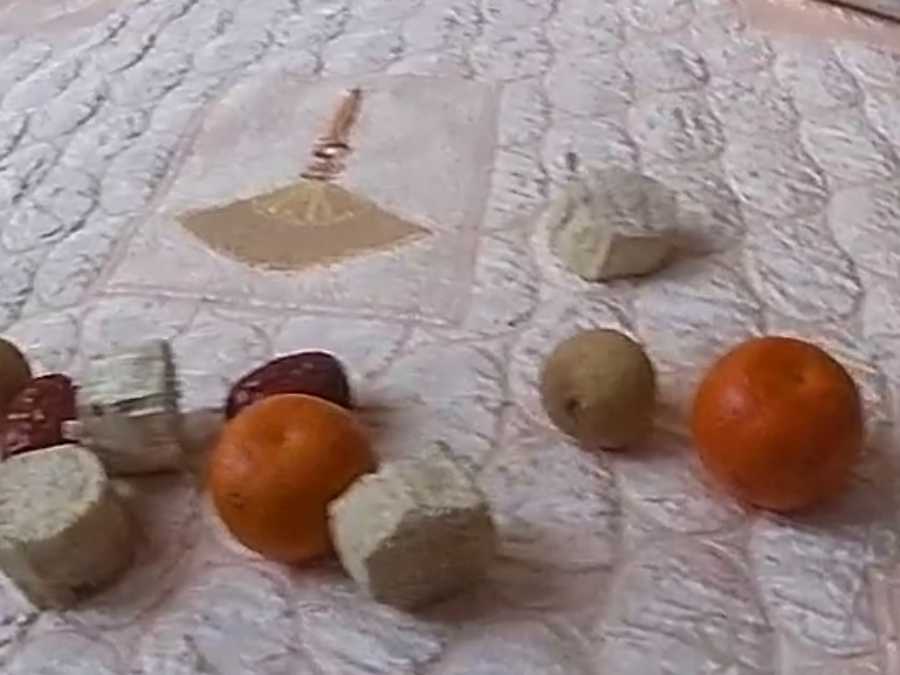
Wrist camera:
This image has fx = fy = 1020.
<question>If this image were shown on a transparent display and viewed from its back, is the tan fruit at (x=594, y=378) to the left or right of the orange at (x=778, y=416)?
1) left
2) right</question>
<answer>2) right</answer>
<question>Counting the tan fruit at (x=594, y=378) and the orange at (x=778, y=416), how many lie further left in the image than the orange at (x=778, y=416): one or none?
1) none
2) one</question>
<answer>2) one</answer>
